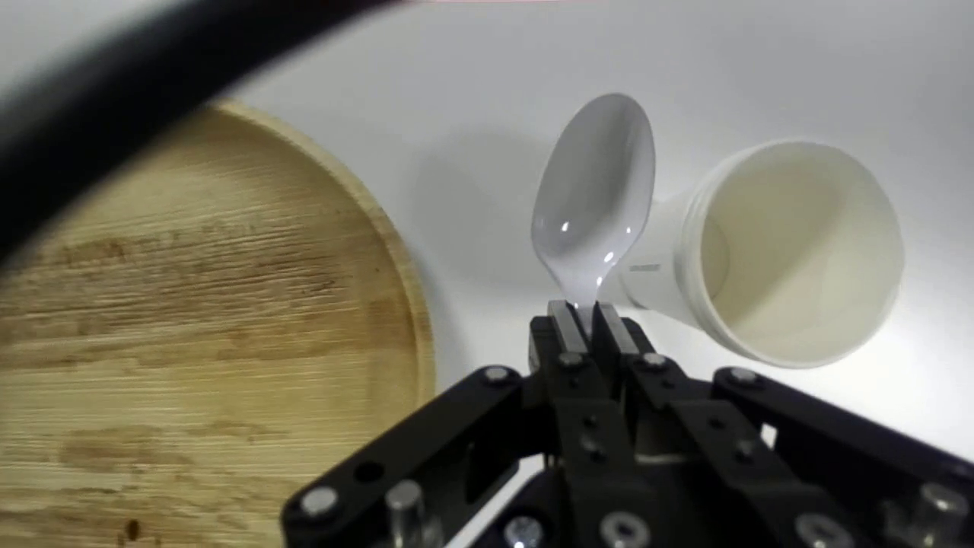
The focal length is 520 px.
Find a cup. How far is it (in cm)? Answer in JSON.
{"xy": [799, 250], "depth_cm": 23.4}
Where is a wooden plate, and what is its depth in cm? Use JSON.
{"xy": [229, 343], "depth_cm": 24.6}
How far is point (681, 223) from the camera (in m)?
0.198
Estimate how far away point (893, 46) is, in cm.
29.3
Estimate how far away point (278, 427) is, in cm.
24.8
